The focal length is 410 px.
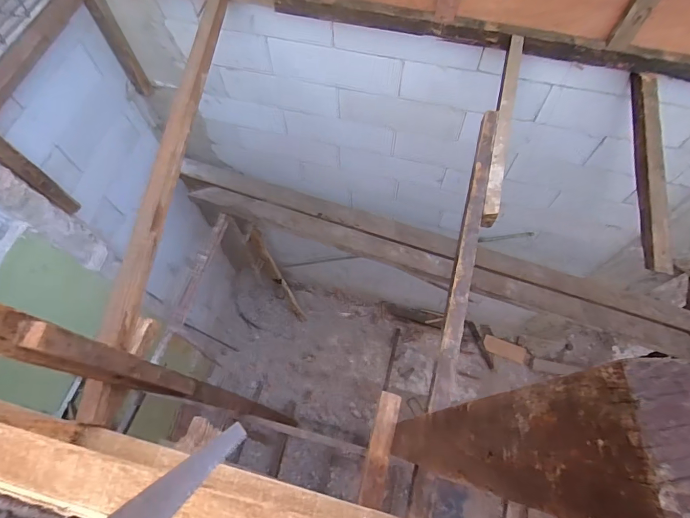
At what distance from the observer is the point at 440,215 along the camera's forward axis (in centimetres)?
227.7

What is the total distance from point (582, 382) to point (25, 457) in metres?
0.663

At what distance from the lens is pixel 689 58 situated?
1.310 meters

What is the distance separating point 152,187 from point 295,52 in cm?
100.9

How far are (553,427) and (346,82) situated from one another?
1.827 meters

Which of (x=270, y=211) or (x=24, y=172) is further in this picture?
(x=270, y=211)

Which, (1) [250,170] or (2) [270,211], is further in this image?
(1) [250,170]

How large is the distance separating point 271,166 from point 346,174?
0.453 m

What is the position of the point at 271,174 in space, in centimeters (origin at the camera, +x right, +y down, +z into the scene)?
(-44.0, -51.2, 245.5)

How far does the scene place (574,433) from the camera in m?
0.194

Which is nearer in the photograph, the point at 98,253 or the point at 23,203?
the point at 23,203

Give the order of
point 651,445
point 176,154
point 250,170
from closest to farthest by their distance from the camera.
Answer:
point 651,445 → point 176,154 → point 250,170

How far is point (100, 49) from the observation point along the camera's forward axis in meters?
1.788

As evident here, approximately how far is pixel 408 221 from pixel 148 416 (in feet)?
6.306

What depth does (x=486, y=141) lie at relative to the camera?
1.164 meters

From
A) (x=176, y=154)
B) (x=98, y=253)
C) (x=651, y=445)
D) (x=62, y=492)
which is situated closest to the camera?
(x=651, y=445)

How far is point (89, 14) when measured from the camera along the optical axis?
5.515 feet

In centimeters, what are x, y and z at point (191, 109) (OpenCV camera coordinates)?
(-46.4, -45.4, 123.8)

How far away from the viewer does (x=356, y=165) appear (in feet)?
7.361

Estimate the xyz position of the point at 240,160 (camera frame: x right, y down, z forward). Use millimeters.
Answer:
(-619, -586, 2424)

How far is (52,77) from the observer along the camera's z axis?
5.278 ft

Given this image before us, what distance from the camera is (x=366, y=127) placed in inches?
78.09

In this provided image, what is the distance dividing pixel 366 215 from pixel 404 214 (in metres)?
0.379
